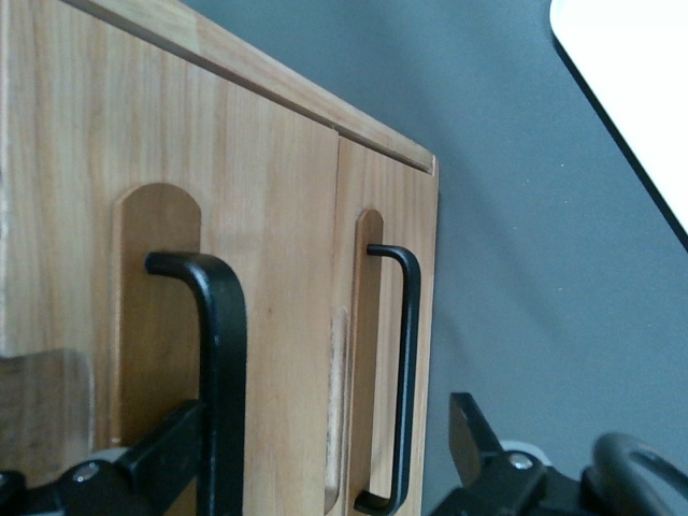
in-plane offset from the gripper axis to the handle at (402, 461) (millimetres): 42 right, then 81 down
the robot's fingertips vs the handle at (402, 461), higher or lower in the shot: higher
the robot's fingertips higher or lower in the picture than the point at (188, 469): higher
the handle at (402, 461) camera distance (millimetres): 249
